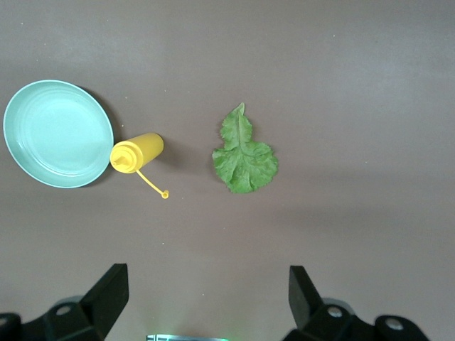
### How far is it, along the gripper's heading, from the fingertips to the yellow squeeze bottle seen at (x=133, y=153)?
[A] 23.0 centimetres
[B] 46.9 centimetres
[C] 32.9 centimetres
[A] 23.0 centimetres

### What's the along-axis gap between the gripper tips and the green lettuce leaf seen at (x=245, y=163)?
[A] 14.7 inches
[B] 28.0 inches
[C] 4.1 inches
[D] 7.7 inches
[A] 14.7 inches

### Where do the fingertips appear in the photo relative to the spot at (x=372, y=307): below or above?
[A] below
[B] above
[B] above

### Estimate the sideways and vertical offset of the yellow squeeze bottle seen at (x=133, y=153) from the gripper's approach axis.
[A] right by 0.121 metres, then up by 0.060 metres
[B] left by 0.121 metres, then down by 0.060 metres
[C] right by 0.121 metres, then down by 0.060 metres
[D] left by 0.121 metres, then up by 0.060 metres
[D] left by 0.121 metres, then up by 0.060 metres

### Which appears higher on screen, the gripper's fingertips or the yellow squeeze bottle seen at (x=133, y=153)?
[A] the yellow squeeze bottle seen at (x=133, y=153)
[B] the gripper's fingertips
[A] the yellow squeeze bottle seen at (x=133, y=153)

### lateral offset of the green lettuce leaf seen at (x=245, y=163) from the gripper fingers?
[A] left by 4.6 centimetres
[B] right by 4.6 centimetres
[B] right by 4.6 centimetres

